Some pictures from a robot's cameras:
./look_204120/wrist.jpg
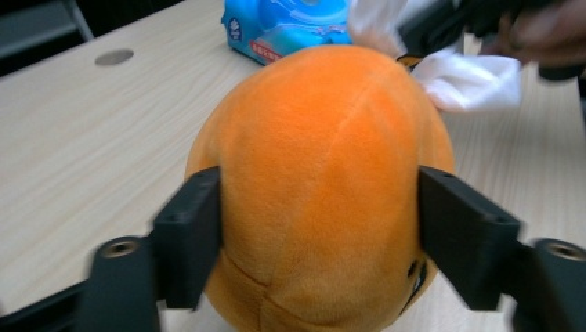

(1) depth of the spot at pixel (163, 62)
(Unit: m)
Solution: 0.376 metres
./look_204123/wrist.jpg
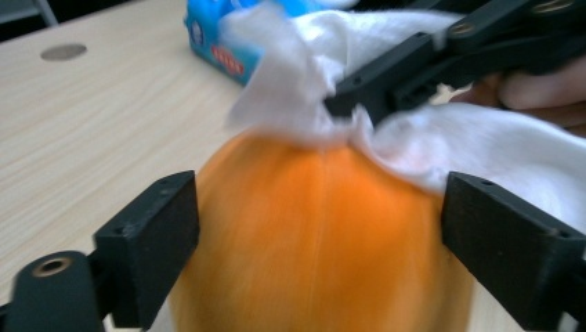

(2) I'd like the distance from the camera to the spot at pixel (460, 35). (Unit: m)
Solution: 0.090 metres
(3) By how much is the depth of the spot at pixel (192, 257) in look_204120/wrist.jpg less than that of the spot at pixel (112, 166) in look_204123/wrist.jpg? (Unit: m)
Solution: 0.166 metres
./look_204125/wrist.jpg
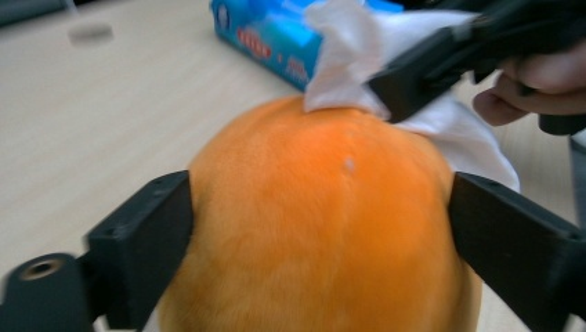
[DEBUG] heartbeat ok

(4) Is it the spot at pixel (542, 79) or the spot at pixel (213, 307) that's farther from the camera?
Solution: the spot at pixel (542, 79)
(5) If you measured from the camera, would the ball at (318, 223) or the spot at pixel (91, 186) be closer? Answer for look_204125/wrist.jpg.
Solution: the ball at (318, 223)
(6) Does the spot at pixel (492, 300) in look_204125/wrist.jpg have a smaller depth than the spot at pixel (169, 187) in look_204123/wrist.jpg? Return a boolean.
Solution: false
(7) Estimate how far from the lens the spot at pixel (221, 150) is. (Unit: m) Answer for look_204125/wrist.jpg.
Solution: 0.102 metres
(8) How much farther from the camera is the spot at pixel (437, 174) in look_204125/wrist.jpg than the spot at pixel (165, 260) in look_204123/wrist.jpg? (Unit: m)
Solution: 0.021 metres
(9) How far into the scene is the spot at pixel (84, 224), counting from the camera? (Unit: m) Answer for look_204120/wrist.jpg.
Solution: 0.208 metres
